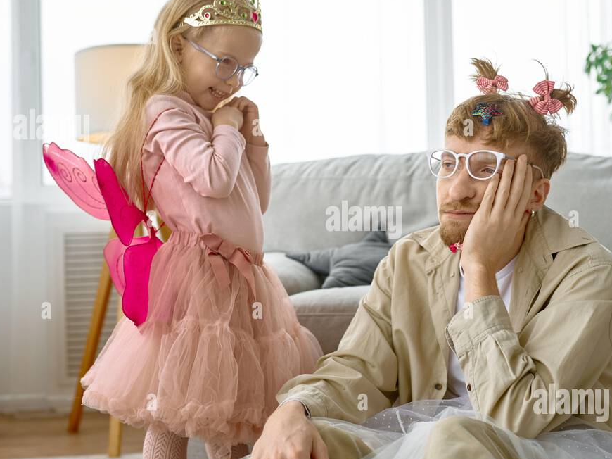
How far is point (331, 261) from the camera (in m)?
2.369
